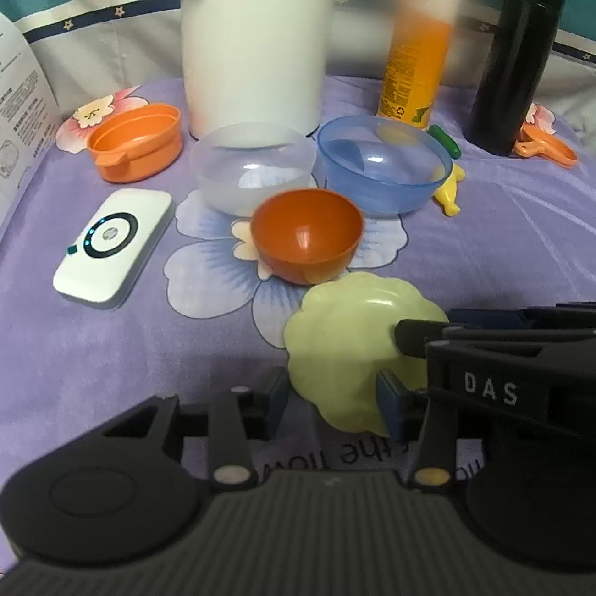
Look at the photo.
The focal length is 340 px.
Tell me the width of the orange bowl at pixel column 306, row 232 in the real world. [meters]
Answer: 0.061 meters
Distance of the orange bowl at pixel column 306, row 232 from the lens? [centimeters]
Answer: 20.8 centimeters
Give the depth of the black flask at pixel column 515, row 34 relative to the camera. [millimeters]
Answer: 232 millimeters
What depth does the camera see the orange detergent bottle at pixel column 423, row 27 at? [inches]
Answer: 8.5 inches
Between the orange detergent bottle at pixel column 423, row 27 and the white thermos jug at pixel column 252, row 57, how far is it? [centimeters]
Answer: 14.6 centimeters
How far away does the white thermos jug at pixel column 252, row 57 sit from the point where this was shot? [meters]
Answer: 0.220 meters
